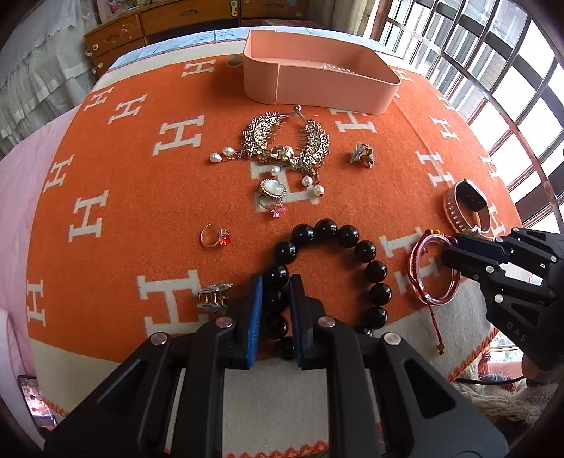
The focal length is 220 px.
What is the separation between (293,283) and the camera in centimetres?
11.0

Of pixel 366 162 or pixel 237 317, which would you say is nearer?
pixel 237 317

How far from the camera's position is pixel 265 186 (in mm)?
150

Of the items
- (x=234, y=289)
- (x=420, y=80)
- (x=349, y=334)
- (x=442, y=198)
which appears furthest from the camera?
(x=420, y=80)

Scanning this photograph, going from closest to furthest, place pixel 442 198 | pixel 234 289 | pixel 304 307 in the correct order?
pixel 304 307
pixel 234 289
pixel 442 198

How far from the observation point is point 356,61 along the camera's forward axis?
24.5 cm

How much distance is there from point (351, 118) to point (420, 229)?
13.2 cm

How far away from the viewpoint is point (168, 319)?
11.5cm

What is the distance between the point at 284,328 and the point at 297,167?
11.5cm

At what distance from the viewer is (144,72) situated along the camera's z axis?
0.239m

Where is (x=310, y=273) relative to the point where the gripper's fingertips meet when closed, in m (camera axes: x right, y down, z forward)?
(0.021, -0.001, 0.004)

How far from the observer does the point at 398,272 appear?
13.8 cm

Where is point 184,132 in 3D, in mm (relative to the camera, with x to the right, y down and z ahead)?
(-87, -83, 178)

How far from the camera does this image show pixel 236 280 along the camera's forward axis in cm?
13.0

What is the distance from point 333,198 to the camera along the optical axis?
15.9 cm

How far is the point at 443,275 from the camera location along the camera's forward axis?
0.452ft

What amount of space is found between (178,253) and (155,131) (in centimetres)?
13.1

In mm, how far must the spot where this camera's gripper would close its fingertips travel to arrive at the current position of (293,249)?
20

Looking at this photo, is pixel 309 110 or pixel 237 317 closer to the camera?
pixel 237 317

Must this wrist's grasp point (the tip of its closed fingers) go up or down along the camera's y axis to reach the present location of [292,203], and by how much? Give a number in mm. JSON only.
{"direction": "up", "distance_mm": 48}

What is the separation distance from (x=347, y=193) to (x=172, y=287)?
5.64 inches

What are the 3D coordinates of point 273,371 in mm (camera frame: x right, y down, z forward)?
(-2, 90, 108)

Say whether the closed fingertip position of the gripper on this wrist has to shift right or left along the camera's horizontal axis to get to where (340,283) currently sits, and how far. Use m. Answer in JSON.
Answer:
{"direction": "right", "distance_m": 0.042}

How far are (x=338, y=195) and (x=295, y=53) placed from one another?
0.239 meters

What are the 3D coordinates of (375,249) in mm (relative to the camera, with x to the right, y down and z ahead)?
(65, 19, 132)

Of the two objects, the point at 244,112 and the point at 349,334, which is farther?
the point at 244,112

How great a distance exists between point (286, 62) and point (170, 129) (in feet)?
0.630
